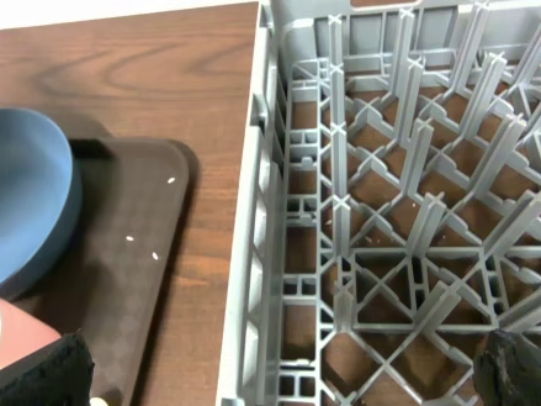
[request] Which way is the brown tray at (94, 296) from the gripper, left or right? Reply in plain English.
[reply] Confirmed: left.
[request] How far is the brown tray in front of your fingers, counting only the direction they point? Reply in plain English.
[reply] 19.6 cm forward.
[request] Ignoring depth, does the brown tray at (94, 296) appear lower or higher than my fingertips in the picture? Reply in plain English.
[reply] In the picture, the brown tray at (94, 296) appears higher than the fingertips.
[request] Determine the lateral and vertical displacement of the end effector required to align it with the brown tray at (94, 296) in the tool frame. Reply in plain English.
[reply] Move 15.1 cm left and 12.0 cm down.
